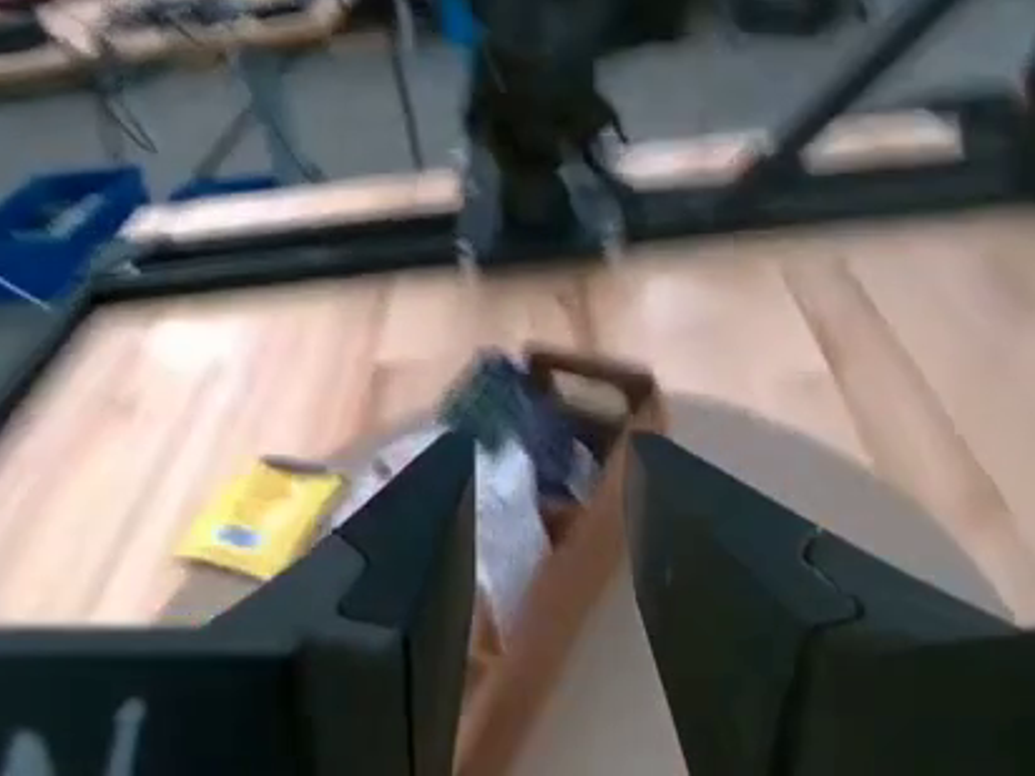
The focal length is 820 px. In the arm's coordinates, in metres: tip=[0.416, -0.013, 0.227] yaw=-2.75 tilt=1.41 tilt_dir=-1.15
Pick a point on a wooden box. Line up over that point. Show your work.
Wooden box: pixel (536, 646)
Going straight down, the gripper lands: below the image
Gap right in the image ~ -0.016 m
Gap up in the image ~ 0.117 m
Image right, in the arm's axes = (cos(yaw), sin(yaw)) = (cos(-2.75), sin(-2.75)) = (-0.924, -0.382)
Image up, in the arm's axes = (-sin(yaw), cos(yaw)) = (0.382, -0.924)
Move = gap right * image right + gap up * image up = -0.016 * (-0.924, -0.382) + 0.117 * (0.382, -0.924) = (0.059, -0.102) m
Target = tip + move = (0.416, -0.013) + (0.059, -0.102) = (0.475, -0.115) m
Length of the move = sqrt(0.059**2 + (-0.102)**2) = 0.118 m
Already lined up (within 0.02 m)? 0.118 >= 0.02, so no
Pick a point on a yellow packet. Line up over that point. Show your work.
Yellow packet: pixel (252, 533)
Going straight down, the gripper lands: below the image
Gap right in the image ~ -0.160 m
Gap up in the image ~ 0.226 m
Image right, in the arm's axes = (cos(yaw), sin(yaw)) = (cos(-2.75), sin(-2.75)) = (-0.924, -0.382)
Image up, in the arm's axes = (-sin(yaw), cos(yaw)) = (0.382, -0.924)
Move = gap right * image right + gap up * image up = -0.160 * (-0.924, -0.382) + 0.226 * (0.382, -0.924) = (0.234, -0.148) m
Target = tip + move = (0.416, -0.013) + (0.234, -0.148) = (0.650, -0.161) m
Length of the move = sqrt(0.234**2 + (-0.148)**2) = 0.277 m
Already lined up (within 0.02 m)? 0.277 >= 0.02, so no
